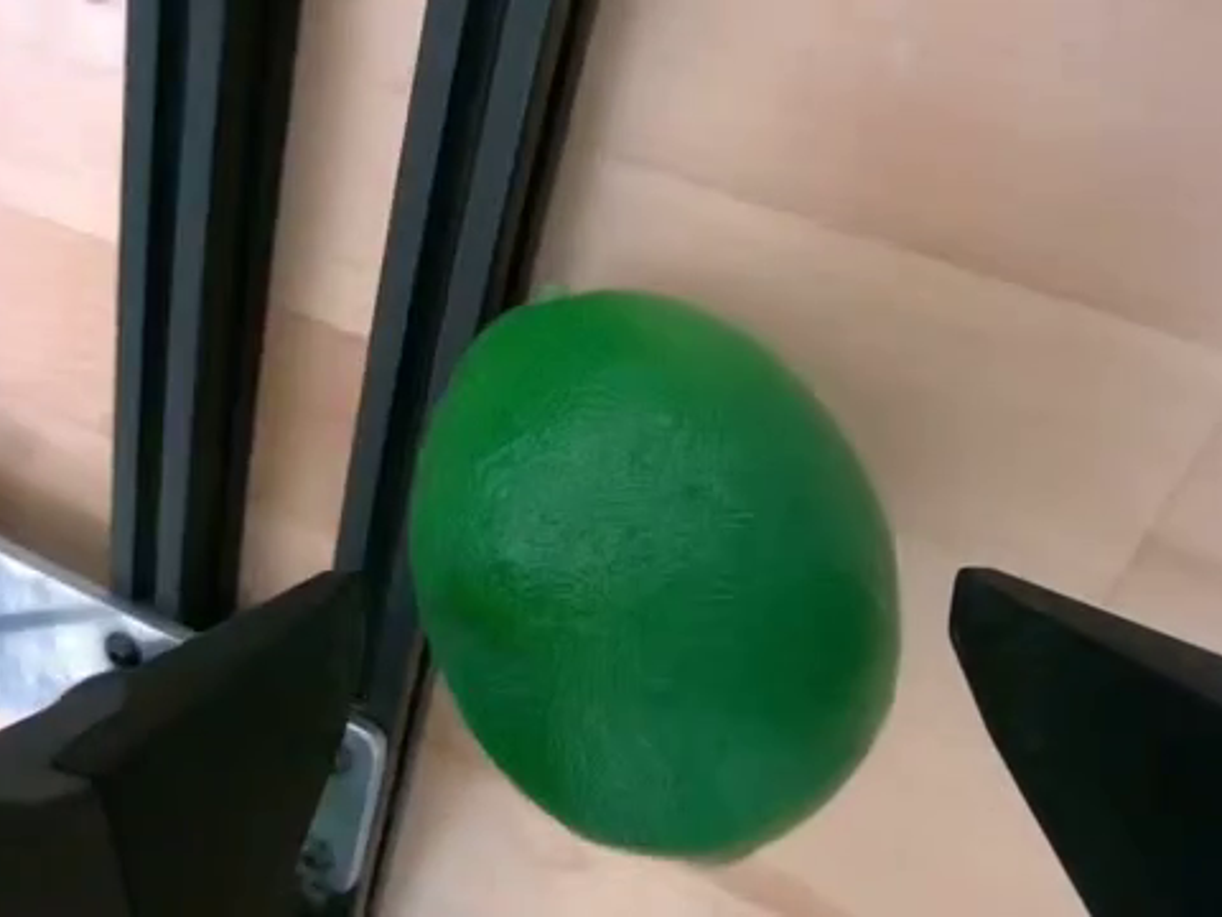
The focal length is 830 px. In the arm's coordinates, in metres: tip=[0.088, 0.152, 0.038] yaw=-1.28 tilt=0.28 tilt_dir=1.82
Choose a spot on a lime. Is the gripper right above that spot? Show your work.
Lime: pixel (645, 599)
Going straight down, the gripper lands at: (653, 609)
Gap right in the picture ≈ 0.001 m
Gap up in the picture ≈ 0.008 m
Picture right, in the arm's axes = (cos(yaw), sin(yaw)) = (cos(-1.28), sin(-1.28)) = (0.287, -0.958)
Picture up, in the arm's axes = (-sin(yaw), cos(yaw)) = (0.958, 0.287)
Move = gap right * picture right + gap up * picture up = 0.001 * (0.287, -0.958) + 0.008 * (0.958, 0.287) = (0.008, 0.001) m
Goal = tip + move = (0.088, 0.152) + (0.008, 0.001) = (0.096, 0.153) m
Length of the move = sqrt(0.008^2 + 0.001^2) = 0.008 m
Lined up (within 0.02 m)? 0.008 < 0.02, so yes
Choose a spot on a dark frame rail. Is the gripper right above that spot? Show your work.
Dark frame rail: pixel (456, 304)
Going straight down, the gripper lands at: (653, 609)
Gap right in the picture ≈ -0.041 m
Gap up in the picture ≈ 0.035 m
Picture right, in the arm's axes = (cos(yaw), sin(yaw)) = (cos(-1.28), sin(-1.28)) = (0.287, -0.958)
Picture up, in the arm's axes = (-sin(yaw), cos(yaw)) = (0.958, 0.287)
Move = gap right * picture right + gap up * picture up = -0.041 * (0.287, -0.958) + 0.035 * (0.958, 0.287) = (0.022, 0.049) m
Goal = tip + move = (0.088, 0.152) + (0.022, 0.049) = (0.110, 0.201) m
Length of the move = sqrt(0.022^2 + 0.049^2) = 0.054 m
Lined up (within 0.02 m)? 0.054 >= 0.02, so no
